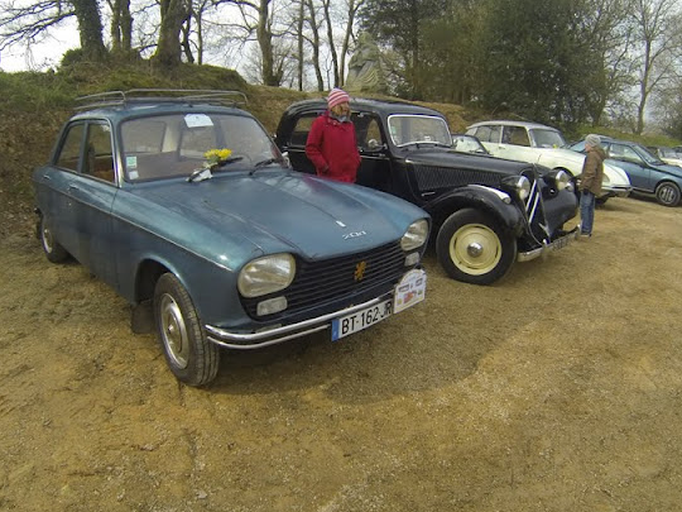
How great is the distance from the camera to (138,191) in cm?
346

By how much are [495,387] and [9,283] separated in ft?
14.9

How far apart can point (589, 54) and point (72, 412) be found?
2342 centimetres

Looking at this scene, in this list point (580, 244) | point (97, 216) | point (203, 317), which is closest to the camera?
point (203, 317)

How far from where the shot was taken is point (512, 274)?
5.81 meters

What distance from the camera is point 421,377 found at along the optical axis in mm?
3480

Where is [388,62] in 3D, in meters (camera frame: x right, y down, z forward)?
(2.67, -10.92, 28.53)

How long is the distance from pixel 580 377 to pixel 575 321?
1113 millimetres

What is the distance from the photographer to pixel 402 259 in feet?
11.8

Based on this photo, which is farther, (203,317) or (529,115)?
(529,115)

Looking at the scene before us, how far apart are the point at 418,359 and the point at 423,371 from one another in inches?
6.1

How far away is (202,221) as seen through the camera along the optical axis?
9.63 ft

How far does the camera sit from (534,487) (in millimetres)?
2564

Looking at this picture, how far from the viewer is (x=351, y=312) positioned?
10.3 ft

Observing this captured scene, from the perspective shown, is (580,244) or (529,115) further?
(529,115)

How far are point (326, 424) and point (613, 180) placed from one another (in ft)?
34.6

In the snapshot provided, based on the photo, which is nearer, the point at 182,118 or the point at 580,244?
the point at 182,118

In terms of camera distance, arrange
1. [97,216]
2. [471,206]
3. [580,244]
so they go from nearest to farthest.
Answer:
[97,216] < [471,206] < [580,244]

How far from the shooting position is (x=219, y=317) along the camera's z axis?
275cm

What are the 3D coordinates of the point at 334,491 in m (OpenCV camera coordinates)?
(-0.03, 1.14, 2.47)

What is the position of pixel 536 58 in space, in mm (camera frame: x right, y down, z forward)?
(8083, -8165, 21034)

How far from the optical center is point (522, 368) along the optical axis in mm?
3703

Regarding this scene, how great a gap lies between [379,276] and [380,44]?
29007 millimetres
